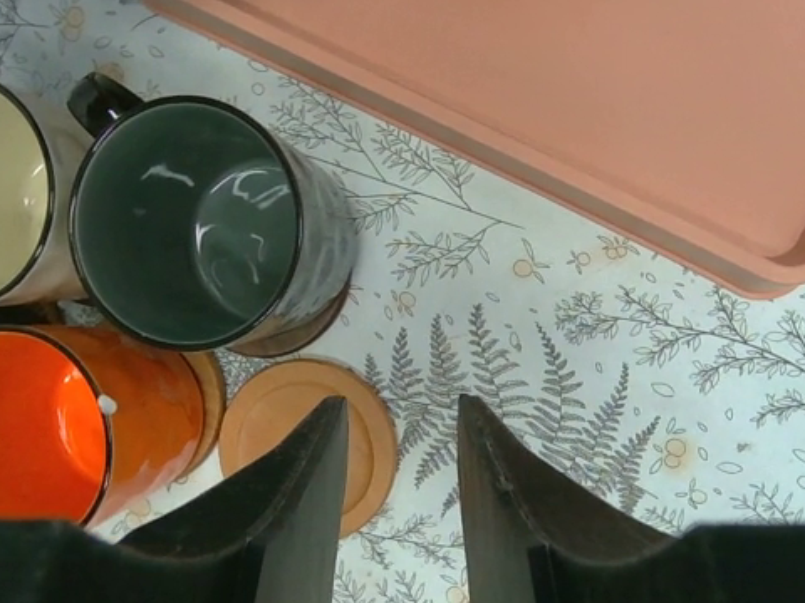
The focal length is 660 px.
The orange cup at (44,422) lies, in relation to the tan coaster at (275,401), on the left side of it in the image.
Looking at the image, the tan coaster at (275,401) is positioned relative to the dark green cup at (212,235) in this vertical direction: down.
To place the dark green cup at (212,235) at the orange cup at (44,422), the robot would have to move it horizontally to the left in the image.
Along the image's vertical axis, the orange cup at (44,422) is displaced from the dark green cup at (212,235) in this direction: down.
